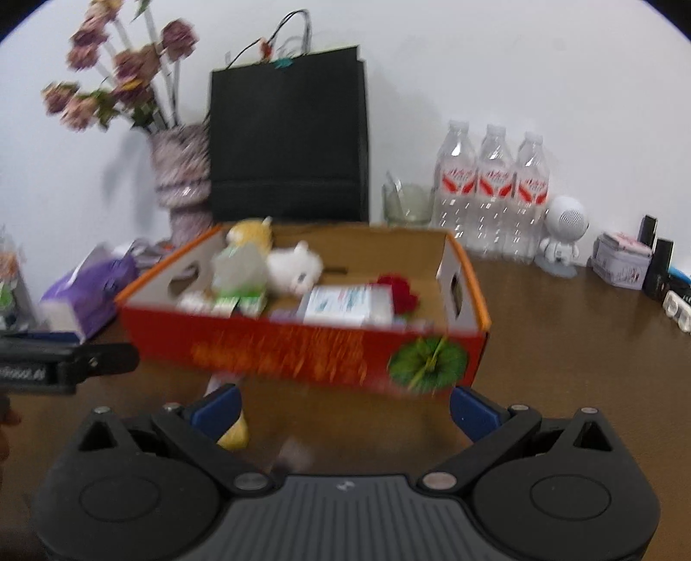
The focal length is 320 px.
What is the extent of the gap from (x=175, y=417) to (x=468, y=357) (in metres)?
0.195

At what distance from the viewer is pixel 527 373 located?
0.267m

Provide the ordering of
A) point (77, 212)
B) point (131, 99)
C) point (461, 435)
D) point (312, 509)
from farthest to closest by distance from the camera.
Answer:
point (77, 212) > point (131, 99) > point (461, 435) > point (312, 509)

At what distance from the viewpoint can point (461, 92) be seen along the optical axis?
0.417m

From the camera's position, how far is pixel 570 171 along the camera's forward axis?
0.432 meters

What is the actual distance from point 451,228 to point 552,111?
0.298 meters

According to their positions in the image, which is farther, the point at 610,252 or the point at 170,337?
the point at 610,252

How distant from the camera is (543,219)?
0.452 metres

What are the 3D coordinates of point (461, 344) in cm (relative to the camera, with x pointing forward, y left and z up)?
(21.3, -8.0, -2.3)

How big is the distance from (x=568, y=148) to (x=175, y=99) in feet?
2.219

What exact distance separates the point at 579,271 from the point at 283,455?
57.1cm

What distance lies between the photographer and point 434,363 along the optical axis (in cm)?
22.5

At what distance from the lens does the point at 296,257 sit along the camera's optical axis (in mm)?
383

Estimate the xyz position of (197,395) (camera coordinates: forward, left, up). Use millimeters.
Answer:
(254, 130, -74)

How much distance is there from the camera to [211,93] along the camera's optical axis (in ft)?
1.298

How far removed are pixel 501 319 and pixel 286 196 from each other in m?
0.350

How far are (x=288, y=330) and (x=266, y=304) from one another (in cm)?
16.2

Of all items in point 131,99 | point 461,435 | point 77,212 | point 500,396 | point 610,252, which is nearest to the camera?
point 461,435

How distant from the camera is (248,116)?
41.4 cm

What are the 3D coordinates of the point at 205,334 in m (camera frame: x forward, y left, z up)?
(0.248, 0.117, -0.019)

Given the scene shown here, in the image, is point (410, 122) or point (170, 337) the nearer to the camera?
point (170, 337)

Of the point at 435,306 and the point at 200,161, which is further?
the point at 200,161

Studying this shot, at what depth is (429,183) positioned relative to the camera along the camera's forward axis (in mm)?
518
